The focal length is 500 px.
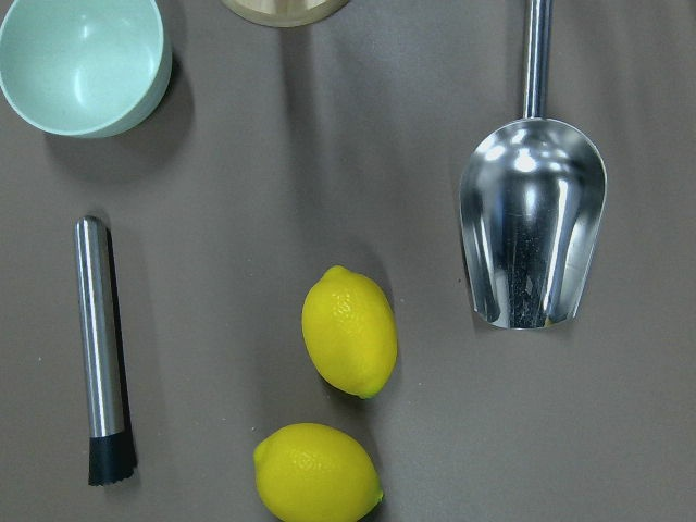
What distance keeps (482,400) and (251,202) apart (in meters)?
0.23

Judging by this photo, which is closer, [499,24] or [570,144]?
[570,144]

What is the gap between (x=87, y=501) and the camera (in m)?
0.40

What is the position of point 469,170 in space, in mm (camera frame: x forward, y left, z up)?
(352, -84, 62)

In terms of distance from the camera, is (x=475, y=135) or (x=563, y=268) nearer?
(x=563, y=268)

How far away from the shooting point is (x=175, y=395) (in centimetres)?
40.1

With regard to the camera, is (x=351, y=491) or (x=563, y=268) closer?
(x=351, y=491)

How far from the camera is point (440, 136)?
1.280ft

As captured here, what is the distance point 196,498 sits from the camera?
393 millimetres

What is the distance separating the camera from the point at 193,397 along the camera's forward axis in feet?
1.31

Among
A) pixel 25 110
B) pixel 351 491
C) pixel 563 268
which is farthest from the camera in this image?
pixel 25 110

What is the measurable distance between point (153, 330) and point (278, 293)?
108mm

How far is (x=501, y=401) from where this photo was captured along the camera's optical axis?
0.37m

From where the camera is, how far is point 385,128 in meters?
0.40

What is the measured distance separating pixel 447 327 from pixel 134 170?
0.938 ft

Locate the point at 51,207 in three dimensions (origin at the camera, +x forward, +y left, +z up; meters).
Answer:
(0.426, 0.253, 0.044)

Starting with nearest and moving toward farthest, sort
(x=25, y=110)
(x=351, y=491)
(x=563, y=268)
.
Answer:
(x=351, y=491) → (x=563, y=268) → (x=25, y=110)

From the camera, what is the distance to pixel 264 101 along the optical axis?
1.346ft

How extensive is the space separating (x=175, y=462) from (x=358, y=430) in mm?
148

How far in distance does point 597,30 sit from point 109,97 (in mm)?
393

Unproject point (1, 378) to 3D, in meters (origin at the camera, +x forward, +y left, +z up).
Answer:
(0.420, 0.291, -0.100)

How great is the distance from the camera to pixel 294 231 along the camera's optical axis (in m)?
0.40

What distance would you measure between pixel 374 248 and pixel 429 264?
0.143 feet
